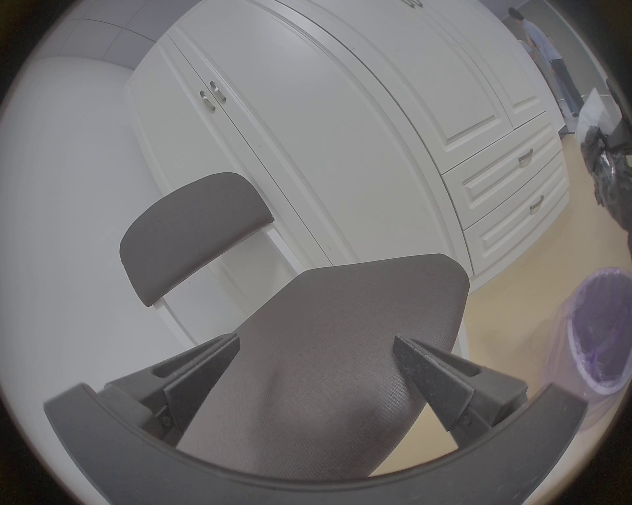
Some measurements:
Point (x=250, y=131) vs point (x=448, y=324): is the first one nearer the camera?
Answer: No.
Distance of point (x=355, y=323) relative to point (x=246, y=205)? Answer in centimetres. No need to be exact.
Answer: Roughly 38 centimetres.
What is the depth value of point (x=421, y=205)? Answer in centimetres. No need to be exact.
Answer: Roughly 41 centimetres.
